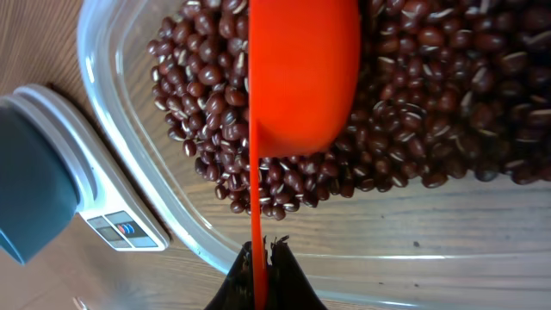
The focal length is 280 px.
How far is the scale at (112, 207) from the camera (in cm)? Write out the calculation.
True span ≈ 21.2 cm
Edges: (27, 86), (142, 251)
Apparent span = √((142 − 27)² + (251 − 86)²) = 201 px
Distance = focal length × true span ÷ apparent span = 280 × 21.2 ÷ 201 = 29.5 cm
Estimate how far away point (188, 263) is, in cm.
32.0
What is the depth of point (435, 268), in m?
0.152
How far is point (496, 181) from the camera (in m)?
0.117
